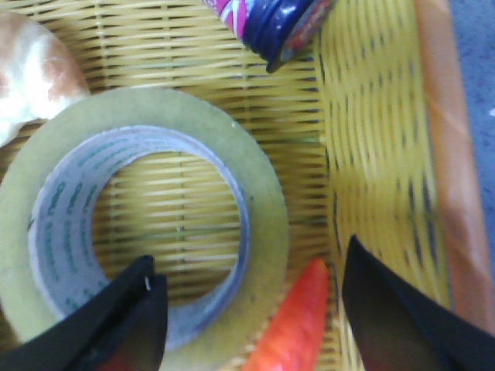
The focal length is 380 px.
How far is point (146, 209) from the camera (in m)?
0.195
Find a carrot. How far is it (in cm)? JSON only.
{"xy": [289, 345], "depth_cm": 15.9}
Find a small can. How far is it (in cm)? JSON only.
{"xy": [275, 28], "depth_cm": 15.7}
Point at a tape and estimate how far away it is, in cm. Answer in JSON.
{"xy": [56, 178], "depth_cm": 14.5}
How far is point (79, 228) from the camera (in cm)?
17.5
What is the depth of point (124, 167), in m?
0.195
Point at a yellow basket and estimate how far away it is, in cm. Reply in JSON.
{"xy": [358, 123], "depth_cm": 16.6}
